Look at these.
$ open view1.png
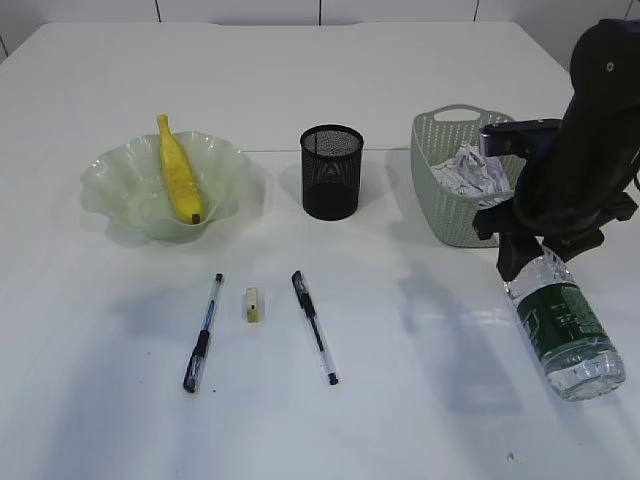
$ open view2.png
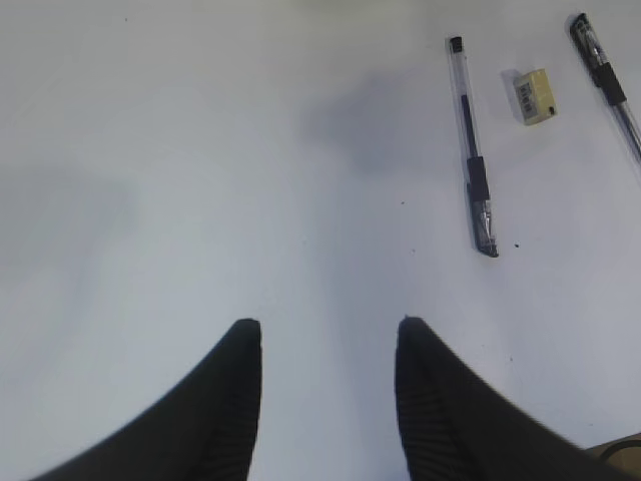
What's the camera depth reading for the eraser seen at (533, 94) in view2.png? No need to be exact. 13 inches
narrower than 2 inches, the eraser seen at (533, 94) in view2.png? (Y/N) Y
